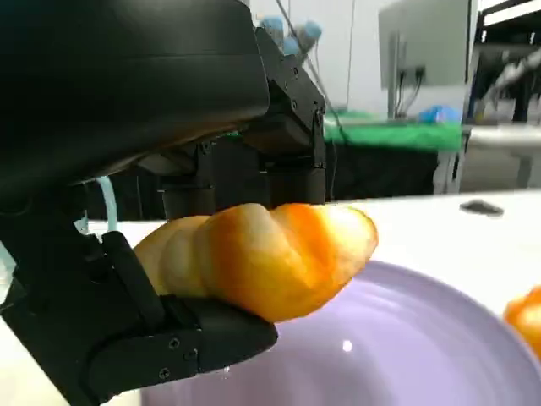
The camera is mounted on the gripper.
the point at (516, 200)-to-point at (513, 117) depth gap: 80.8 inches
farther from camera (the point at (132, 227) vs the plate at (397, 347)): the point at (132, 227)
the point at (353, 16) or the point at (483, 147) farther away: the point at (353, 16)
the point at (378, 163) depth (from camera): 34.0 inches
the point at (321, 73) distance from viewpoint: 81.2 inches
